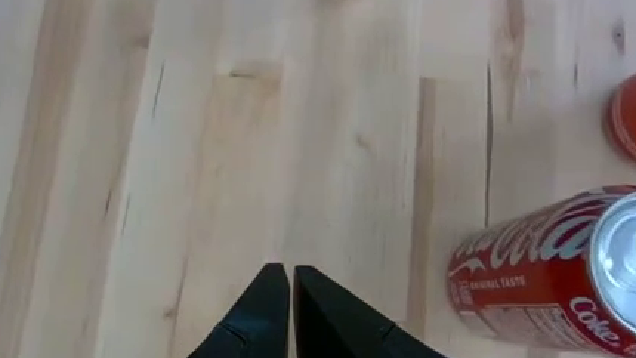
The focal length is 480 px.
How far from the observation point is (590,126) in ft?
1.074

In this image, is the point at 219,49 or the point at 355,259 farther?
the point at 219,49

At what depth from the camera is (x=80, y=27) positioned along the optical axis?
309 mm

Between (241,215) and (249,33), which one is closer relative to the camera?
(241,215)

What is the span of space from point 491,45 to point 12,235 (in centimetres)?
32.8

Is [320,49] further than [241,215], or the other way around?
[320,49]

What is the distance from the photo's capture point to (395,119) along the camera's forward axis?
31.5 centimetres

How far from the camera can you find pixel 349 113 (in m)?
0.312

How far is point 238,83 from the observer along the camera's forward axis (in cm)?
31.0

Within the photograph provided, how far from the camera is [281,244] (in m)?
0.286

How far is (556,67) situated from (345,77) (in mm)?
137

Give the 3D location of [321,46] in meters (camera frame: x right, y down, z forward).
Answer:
(0.001, -0.086, 0.323)

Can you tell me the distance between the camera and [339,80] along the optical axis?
0.318m

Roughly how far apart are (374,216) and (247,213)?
77 millimetres

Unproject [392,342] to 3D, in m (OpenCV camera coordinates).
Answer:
(0.011, 0.024, 0.070)

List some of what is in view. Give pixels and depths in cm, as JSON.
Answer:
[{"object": "cola can", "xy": [611, 286], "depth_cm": 17.4}]

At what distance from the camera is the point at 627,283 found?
0.573 ft

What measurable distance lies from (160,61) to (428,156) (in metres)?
0.182
